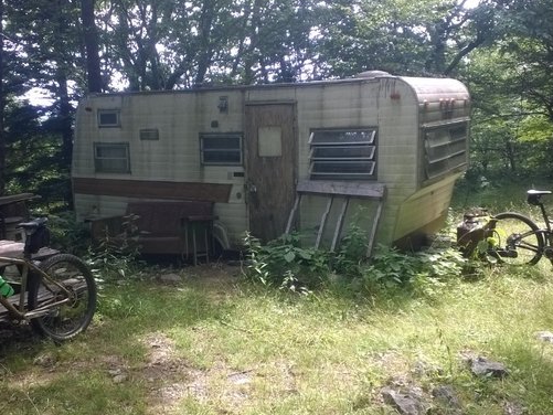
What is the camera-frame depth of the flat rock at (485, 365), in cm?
412.1
